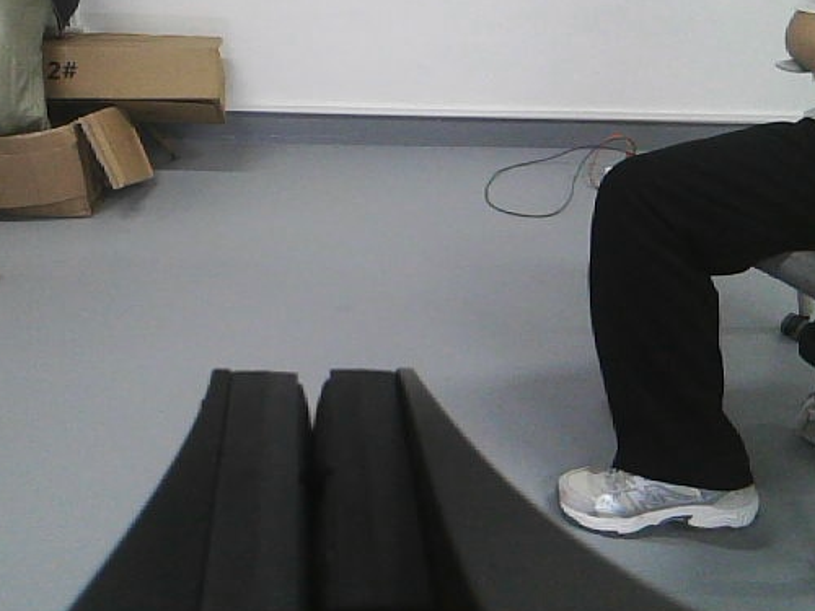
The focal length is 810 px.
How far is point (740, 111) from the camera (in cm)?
252.6
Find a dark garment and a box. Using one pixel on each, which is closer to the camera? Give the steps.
Dark garment: at (691, 212), depth ≈ 116.4 cm
Box: at (158, 77), depth ≈ 221.3 cm
Compare the depths: 116.4 < 221.3
Closer: dark garment
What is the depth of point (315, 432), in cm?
10.7
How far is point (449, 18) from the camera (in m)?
2.403
